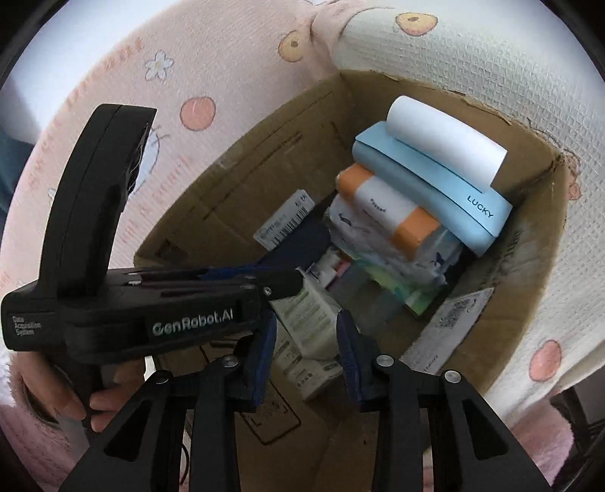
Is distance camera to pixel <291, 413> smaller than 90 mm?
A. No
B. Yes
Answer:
A.
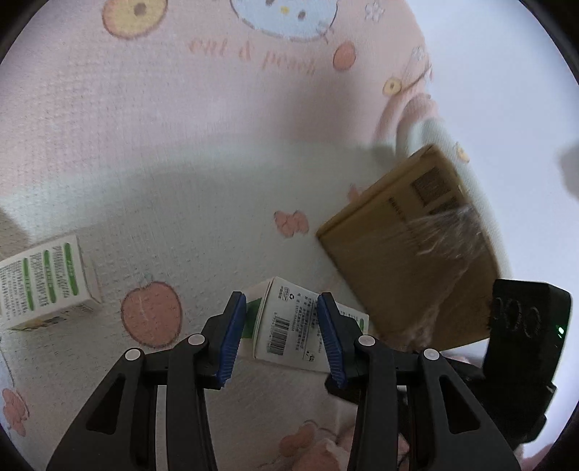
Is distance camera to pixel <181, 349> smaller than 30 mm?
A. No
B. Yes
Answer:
A.
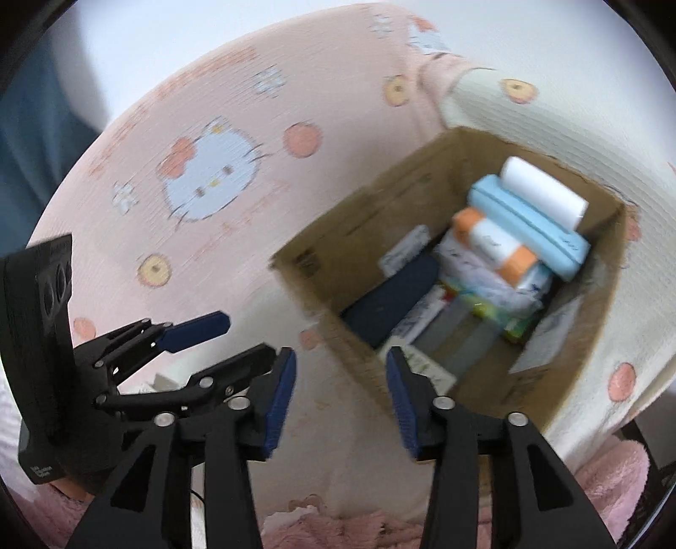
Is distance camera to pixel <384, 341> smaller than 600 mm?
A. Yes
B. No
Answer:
A.
